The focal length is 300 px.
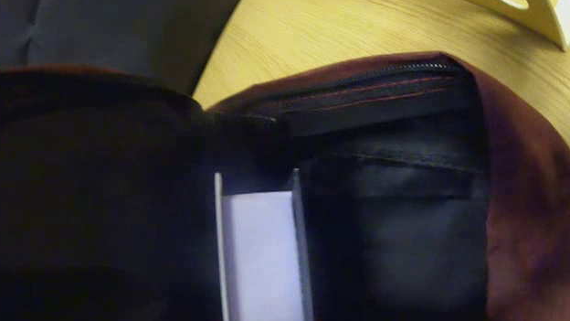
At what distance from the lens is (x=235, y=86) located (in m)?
0.393

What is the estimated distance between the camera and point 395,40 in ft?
0.638

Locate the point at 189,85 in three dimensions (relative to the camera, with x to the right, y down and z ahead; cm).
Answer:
(-16.5, -15.8, 49.6)

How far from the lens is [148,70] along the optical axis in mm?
432

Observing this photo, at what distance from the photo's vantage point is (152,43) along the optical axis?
0.410 metres

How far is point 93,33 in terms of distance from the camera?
339 mm

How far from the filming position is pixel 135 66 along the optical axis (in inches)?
16.25

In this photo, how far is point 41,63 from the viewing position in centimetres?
30.7

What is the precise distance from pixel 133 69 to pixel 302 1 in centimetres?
28.9

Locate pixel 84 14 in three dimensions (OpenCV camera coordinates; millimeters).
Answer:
(-277, -268, 308)

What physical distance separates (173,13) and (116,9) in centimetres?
9.3

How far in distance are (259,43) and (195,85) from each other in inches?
8.04

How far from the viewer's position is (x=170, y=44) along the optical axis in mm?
430

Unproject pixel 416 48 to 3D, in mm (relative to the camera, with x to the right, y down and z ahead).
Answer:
(94, -94, 181)

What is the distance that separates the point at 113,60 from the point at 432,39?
0.429m

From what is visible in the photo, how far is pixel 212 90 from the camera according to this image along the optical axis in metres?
0.462

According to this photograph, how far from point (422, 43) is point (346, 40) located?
0.247 ft
